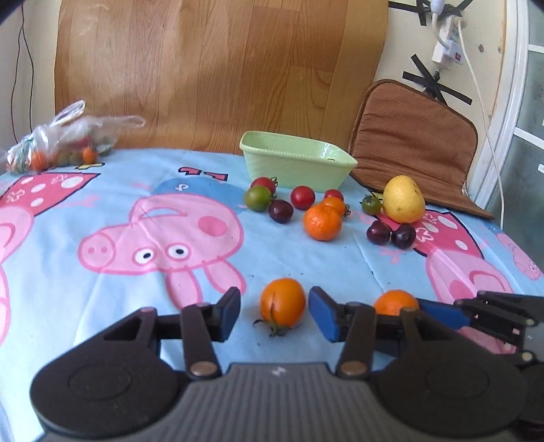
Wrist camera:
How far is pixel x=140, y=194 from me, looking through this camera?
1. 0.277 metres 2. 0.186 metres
1.
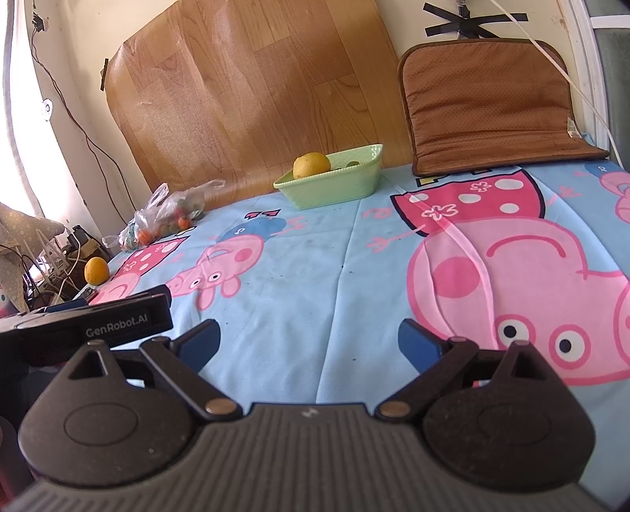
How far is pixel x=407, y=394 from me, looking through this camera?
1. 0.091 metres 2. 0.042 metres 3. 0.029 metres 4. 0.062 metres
4.
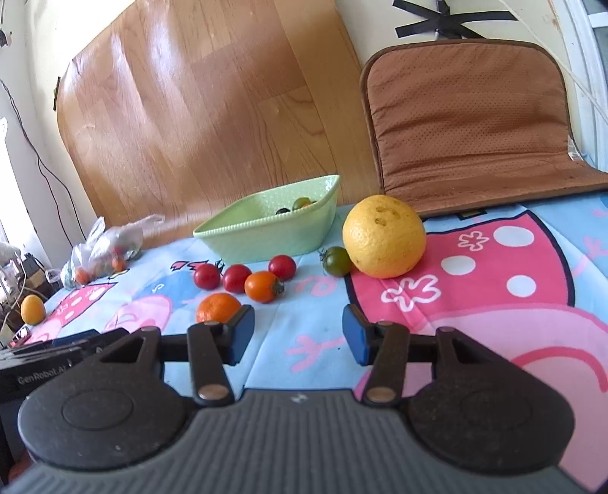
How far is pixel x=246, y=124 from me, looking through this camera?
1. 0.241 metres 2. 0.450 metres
2.
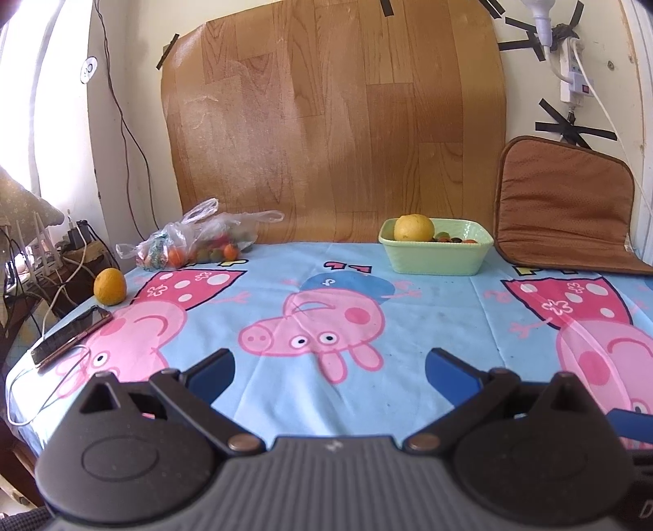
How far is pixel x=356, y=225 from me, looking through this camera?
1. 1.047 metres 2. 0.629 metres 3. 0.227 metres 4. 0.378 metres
2.
